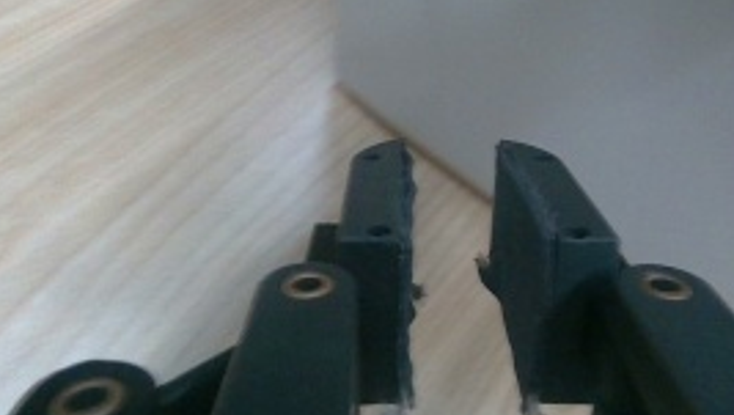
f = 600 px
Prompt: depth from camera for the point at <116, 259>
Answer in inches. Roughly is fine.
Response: 6

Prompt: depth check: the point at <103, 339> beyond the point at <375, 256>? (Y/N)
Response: Y

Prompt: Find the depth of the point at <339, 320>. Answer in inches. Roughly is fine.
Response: 3

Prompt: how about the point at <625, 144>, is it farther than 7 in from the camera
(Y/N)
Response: N

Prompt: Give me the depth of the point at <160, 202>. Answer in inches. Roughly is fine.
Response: 7

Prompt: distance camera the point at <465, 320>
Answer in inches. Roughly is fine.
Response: 6

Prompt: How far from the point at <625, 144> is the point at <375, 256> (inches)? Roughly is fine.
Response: 3

